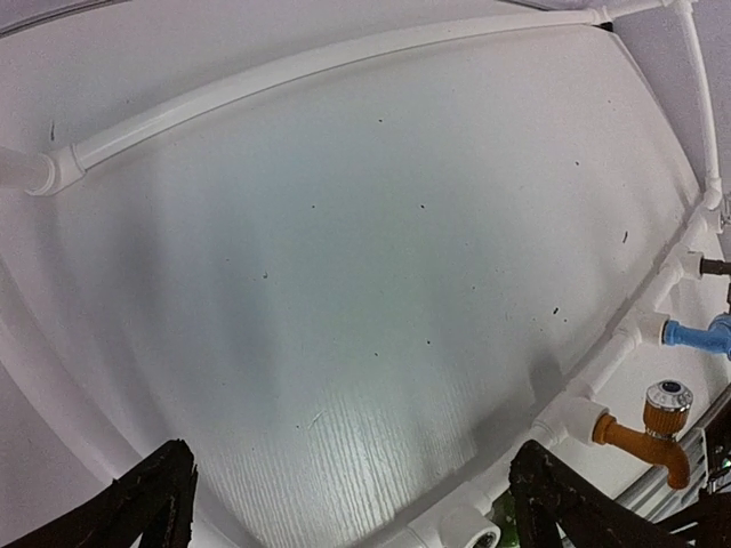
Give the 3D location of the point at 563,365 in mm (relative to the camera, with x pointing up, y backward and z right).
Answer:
(-98, -343, 207)

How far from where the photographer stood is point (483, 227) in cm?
35.9

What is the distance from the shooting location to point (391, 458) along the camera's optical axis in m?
0.284

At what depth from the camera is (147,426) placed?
0.246m

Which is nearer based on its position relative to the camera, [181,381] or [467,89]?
[181,381]

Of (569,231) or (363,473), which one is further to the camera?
(569,231)

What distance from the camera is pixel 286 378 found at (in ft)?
0.926

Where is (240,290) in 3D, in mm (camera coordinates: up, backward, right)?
(-18, -291, -89)

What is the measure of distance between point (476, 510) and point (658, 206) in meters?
0.500

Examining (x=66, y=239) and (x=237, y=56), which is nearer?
(x=66, y=239)

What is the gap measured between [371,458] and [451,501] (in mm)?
75

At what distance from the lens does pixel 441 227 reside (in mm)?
348

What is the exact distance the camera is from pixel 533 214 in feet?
1.250

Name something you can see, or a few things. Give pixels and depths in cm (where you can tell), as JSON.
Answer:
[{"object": "blue faucet", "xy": [699, 336]}, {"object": "golden-orange faucet", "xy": [657, 422], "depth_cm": 20.9}]

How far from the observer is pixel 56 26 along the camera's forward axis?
1.015 ft

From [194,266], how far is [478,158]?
0.293 meters

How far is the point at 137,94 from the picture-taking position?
31.2 centimetres

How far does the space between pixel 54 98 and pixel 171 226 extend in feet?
0.697
